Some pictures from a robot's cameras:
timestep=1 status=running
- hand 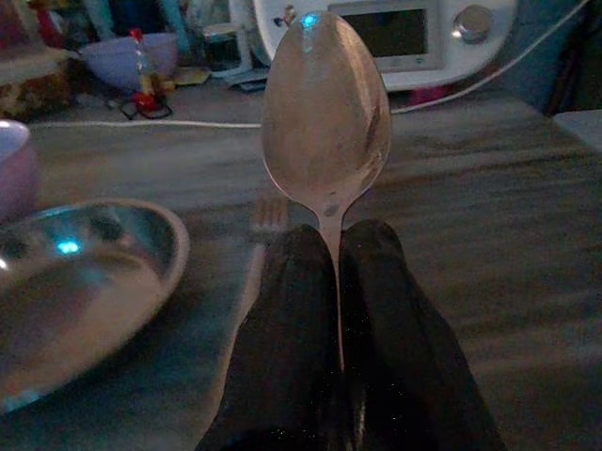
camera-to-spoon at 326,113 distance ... 12 centimeters
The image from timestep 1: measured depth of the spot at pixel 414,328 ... 6 centimeters
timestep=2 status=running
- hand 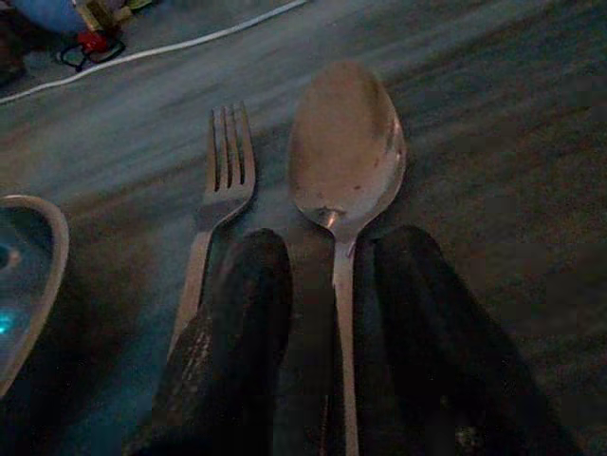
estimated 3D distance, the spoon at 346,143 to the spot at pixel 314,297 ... 5 centimeters
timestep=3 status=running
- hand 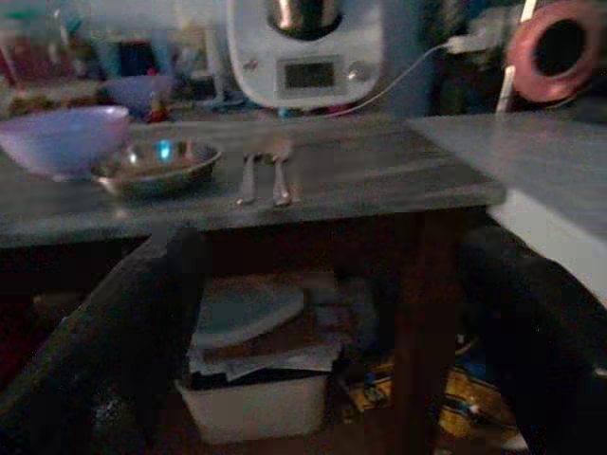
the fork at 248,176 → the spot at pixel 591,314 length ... 38 centimeters
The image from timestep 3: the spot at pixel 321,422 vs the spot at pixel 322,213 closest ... the spot at pixel 322,213
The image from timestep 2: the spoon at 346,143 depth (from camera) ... 13 centimeters
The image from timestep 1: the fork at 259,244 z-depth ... 23 centimeters
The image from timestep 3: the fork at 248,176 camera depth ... 43 centimeters
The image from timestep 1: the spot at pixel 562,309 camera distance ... 17 centimeters
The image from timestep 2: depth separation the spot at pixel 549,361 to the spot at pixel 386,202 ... 4 centimeters
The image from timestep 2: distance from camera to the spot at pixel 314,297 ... 11 centimeters
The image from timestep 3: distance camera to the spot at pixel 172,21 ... 82 centimeters
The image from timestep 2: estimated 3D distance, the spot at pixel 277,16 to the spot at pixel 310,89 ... 16 centimeters
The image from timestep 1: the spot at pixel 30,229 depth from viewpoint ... 23 centimeters
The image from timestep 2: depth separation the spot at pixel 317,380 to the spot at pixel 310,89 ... 5 centimeters
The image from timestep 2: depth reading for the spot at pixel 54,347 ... 11 centimeters
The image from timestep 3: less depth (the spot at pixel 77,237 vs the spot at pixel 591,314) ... the spot at pixel 591,314
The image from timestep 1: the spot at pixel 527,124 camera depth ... 34 centimeters
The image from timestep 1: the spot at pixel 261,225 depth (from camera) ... 25 centimeters
